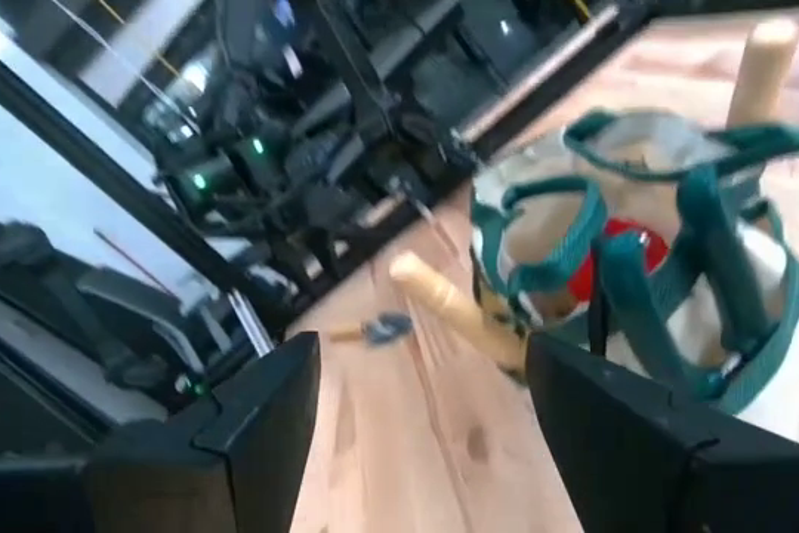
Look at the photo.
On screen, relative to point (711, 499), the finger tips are higher.
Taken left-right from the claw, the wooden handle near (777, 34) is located 141mm right.
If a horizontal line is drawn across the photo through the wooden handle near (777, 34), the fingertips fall below it.
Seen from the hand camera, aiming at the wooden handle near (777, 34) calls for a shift up.
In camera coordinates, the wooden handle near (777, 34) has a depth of 186mm.
